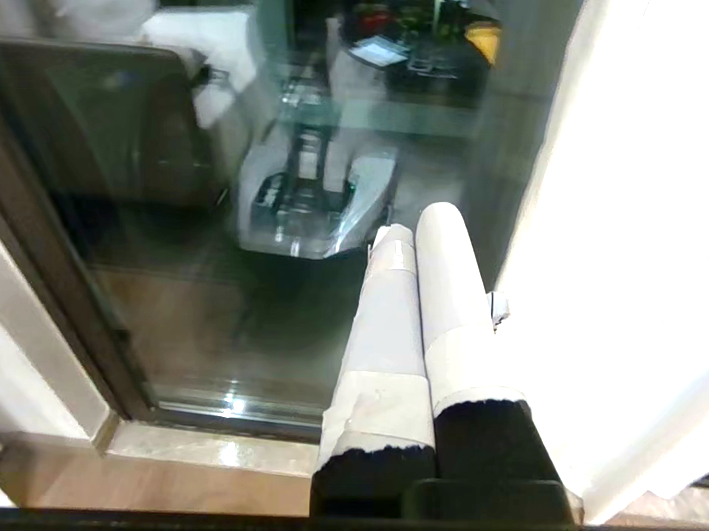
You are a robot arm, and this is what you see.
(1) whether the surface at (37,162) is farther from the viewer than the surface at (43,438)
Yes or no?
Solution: No.
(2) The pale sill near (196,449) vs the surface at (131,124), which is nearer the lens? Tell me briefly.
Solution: Looks like the surface at (131,124).
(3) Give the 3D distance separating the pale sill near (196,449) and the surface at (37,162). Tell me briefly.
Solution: Somewhere around 780 millimetres.
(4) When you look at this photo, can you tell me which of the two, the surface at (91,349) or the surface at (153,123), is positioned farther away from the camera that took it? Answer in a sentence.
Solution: The more distant is the surface at (91,349).
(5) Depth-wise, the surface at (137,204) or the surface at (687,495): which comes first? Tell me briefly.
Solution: Closer: the surface at (137,204)
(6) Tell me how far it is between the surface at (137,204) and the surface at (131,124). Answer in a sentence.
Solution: I'd say 146 millimetres.
